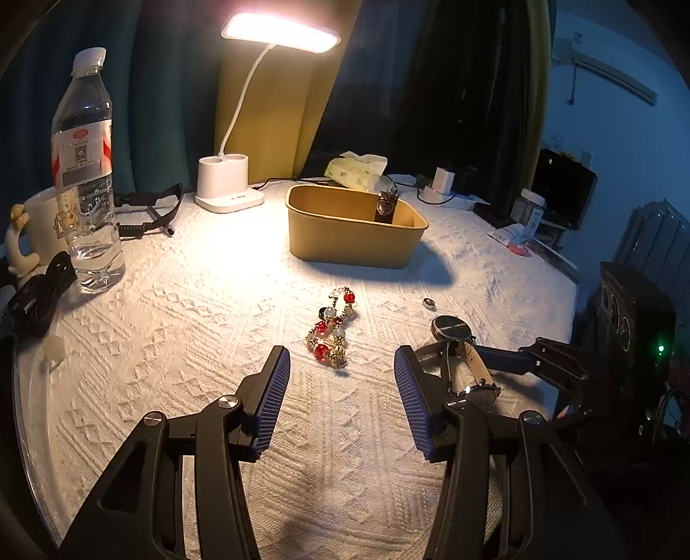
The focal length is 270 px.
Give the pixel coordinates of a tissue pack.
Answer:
[356,172]

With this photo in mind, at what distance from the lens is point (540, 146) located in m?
0.764

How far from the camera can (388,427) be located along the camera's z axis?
0.145 m

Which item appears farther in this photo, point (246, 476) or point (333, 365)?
point (333, 365)

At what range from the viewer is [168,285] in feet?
0.685

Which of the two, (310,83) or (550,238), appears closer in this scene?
(310,83)

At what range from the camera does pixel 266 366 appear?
0.099 metres

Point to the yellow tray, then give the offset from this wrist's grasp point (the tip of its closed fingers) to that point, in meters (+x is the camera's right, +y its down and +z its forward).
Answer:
(345, 233), offset (0.004, -0.084, 0.136)

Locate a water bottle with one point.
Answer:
(84, 172)

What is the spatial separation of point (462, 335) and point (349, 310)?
101 millimetres

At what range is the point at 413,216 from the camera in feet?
1.095

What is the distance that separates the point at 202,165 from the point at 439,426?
42.9 centimetres

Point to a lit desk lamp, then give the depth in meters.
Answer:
(231, 190), 0.390 meters

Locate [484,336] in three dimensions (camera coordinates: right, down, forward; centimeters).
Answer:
(14.1, 5.4, 23.2)

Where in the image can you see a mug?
(32, 228)

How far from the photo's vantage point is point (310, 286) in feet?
0.825

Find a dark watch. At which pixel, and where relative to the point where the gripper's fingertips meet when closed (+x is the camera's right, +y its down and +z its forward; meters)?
(385,208), offset (0.051, -0.119, 0.165)

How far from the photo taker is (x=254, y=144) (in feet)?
1.437

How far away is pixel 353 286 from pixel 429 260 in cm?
13.3

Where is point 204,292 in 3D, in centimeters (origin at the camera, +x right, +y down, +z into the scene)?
(-12.2, 0.9, 21.4)

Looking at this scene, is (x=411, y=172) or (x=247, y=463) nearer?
(x=247, y=463)

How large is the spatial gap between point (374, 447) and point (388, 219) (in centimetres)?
24.1

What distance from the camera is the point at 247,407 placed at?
0.075m
